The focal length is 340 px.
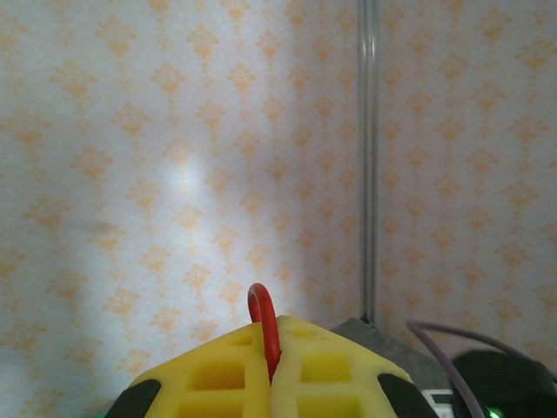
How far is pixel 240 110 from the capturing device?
2.178ft

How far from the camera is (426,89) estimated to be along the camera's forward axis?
0.74m

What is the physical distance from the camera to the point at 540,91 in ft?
1.90

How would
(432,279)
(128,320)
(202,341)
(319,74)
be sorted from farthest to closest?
(432,279) > (319,74) > (202,341) > (128,320)

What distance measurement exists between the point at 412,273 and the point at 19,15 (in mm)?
911

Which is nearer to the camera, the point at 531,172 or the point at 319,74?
the point at 531,172

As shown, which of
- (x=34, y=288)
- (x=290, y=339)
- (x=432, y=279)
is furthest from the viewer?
(x=432, y=279)

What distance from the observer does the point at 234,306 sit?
0.74 meters

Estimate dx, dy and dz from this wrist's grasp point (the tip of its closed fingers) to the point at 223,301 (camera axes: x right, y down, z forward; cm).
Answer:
(-10.9, 15.9, 62.8)

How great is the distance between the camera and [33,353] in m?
0.53

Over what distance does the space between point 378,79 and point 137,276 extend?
691 millimetres

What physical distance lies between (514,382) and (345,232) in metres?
0.67

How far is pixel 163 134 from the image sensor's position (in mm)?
586

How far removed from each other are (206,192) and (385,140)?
1.532ft

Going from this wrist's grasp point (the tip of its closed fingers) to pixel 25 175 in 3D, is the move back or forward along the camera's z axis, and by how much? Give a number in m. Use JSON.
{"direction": "forward", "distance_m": 0.389}

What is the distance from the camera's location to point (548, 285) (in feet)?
2.08

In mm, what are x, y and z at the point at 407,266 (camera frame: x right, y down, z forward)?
(343, 144, 877)

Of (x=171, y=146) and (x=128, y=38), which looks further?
(x=171, y=146)

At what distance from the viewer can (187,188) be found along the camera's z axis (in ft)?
2.07

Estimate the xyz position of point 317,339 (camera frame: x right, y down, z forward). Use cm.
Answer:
(1.0, 2.9, 7.7)

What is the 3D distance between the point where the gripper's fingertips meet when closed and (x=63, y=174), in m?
0.53

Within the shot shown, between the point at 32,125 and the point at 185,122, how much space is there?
0.23 m

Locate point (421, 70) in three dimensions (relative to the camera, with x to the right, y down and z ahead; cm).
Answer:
(31.9, -30.2, 73.5)

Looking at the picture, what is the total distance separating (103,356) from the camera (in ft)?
1.95

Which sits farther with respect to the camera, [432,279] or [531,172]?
[432,279]

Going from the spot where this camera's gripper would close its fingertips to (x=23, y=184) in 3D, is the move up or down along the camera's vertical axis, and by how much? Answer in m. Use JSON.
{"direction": "up", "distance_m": 0.071}

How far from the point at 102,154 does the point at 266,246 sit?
0.38 m
